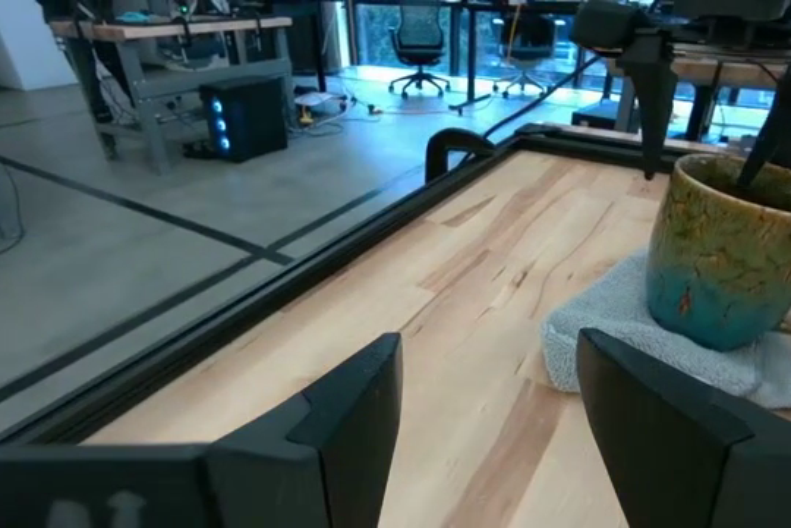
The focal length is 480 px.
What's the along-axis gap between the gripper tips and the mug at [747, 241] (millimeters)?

159

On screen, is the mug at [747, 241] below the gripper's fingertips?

no

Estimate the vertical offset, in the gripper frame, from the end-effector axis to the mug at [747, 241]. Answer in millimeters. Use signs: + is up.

-21

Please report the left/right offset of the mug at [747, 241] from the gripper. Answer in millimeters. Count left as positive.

-161

